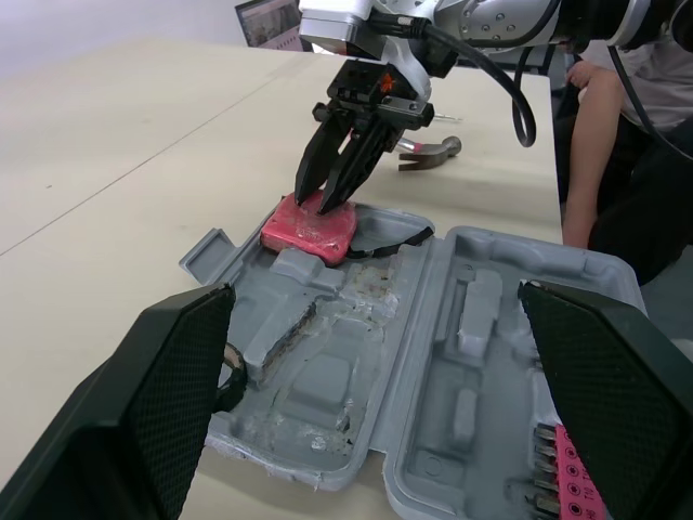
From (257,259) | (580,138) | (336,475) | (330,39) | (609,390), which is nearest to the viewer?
(609,390)

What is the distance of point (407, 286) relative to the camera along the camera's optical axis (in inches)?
10.49

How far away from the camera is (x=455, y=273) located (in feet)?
0.896

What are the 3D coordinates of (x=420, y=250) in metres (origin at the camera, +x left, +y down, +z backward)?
(-0.054, -0.008, -0.291)

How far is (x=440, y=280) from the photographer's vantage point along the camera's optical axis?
26.3 centimetres

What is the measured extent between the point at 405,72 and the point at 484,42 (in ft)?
0.214

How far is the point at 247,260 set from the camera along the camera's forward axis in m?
0.287

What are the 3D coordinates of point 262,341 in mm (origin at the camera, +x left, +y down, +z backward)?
(43, 44, -234)

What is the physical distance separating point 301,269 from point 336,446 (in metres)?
0.119

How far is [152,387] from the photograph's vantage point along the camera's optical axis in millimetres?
62

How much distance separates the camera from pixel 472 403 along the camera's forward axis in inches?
8.12

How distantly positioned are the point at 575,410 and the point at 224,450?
160mm

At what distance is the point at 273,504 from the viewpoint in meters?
0.181

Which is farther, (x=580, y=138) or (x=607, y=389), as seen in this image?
(x=580, y=138)

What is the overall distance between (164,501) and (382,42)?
10.93 inches

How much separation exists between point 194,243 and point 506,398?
24.3 centimetres

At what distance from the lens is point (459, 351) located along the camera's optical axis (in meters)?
0.230

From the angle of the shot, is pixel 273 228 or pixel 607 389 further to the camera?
pixel 273 228

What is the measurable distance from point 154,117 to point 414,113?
0.379 meters

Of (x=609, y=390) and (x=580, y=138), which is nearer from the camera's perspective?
(x=609, y=390)

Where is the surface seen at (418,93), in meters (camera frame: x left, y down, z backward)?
(-0.052, -0.113, -0.284)

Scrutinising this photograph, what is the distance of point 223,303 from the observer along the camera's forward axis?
9.4cm

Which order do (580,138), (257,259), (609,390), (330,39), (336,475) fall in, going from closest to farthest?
(609,390), (336,475), (330,39), (257,259), (580,138)
